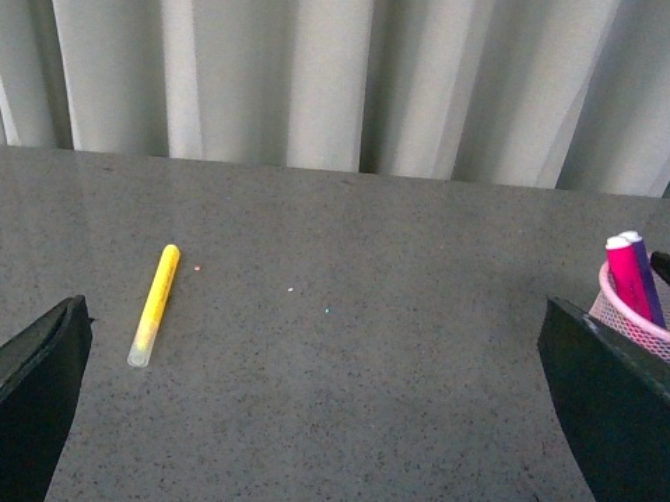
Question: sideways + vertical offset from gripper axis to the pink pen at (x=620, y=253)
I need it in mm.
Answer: 226mm to the right and 139mm down.

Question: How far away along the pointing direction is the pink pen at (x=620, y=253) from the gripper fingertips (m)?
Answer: 0.217m.

